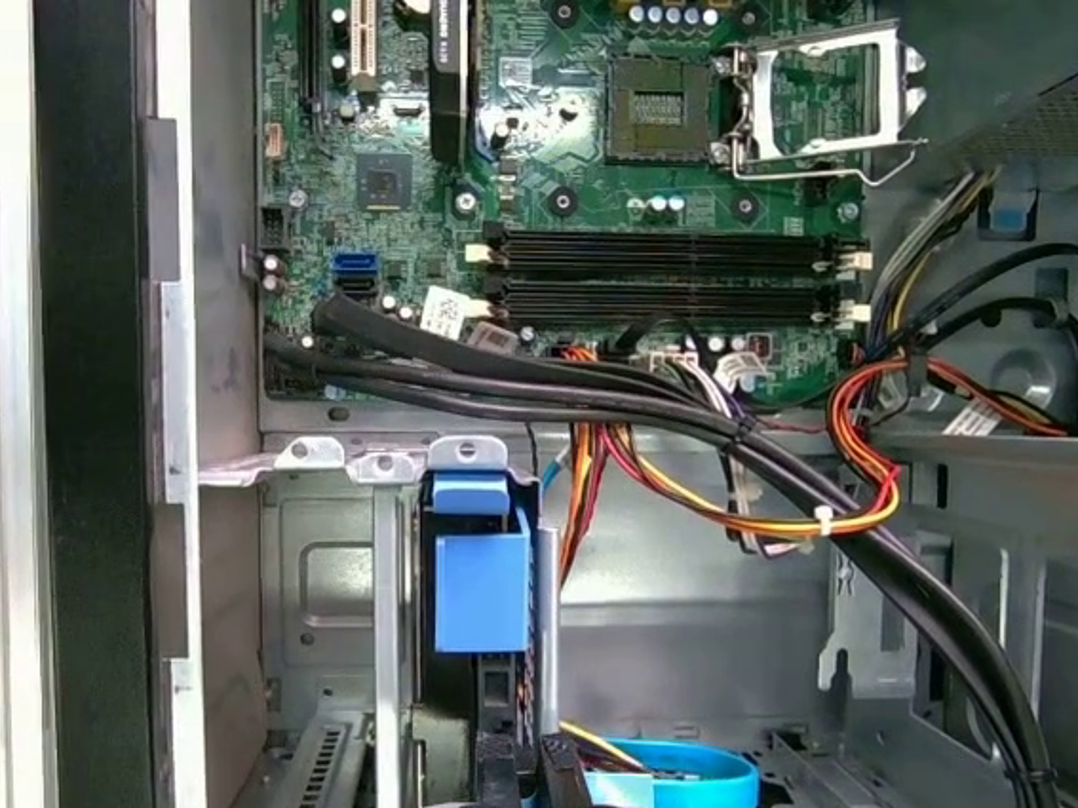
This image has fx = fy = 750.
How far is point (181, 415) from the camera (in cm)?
15.1
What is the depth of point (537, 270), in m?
0.296
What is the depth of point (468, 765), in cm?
17.2
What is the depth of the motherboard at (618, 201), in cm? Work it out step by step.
Actual span ≈ 24.3 cm
Edges: (261, 201), (860, 201)
Apparent span = 860 - 261 = 599 px
Distance = focal length * actual span / apparent span = 750 * 24.3 / 599 = 30.4 cm
